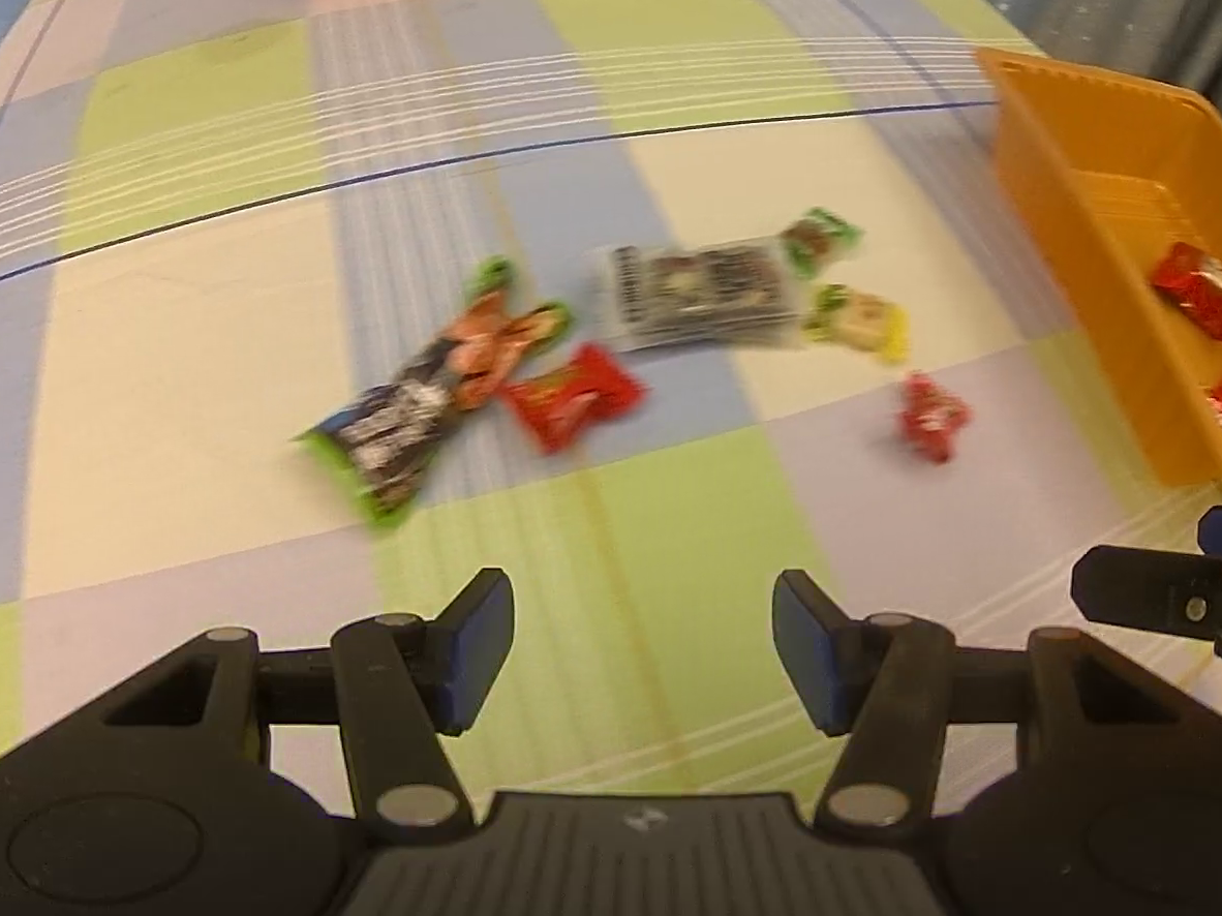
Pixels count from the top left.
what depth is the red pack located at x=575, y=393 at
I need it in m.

0.270m

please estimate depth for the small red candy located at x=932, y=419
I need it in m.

0.284m

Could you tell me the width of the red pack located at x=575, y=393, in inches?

0.9in

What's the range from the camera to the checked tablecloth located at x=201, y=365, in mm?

277mm

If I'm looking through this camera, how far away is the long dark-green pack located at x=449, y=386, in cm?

26.1cm

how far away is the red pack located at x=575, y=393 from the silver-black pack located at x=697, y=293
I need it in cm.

6.6cm

